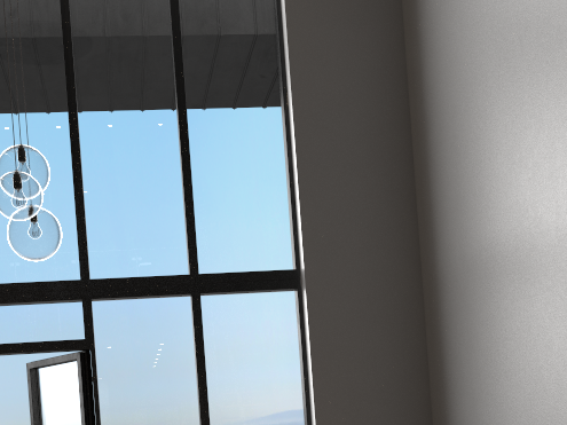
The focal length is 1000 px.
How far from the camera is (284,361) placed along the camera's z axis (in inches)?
320

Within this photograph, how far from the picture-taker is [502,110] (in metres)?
6.54

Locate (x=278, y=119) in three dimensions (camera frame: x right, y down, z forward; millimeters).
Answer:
(-39, -728, 8571)

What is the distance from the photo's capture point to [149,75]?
8.49 meters

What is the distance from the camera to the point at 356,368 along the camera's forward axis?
26.0 ft

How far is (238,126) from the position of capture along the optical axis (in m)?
8.50

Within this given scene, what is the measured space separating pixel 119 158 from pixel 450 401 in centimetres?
325

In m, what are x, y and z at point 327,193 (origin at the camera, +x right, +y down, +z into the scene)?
(0.34, -0.14, 8.22)

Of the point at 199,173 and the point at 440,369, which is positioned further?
the point at 199,173

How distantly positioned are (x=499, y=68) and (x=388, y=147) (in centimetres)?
190

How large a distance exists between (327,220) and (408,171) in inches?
31.0

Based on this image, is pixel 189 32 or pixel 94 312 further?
pixel 189 32

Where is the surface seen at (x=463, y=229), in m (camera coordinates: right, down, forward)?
(1.26, 0.13, 7.23)

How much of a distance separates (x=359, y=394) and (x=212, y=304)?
4.56 feet

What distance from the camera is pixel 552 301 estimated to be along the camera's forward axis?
5752 millimetres

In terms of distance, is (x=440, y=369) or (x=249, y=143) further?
(x=249, y=143)

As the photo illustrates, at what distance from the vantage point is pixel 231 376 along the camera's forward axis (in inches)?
316

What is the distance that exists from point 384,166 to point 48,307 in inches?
114

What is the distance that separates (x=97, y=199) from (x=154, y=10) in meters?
1.60

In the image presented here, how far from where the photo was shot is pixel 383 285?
8.11m

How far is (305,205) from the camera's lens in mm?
8162
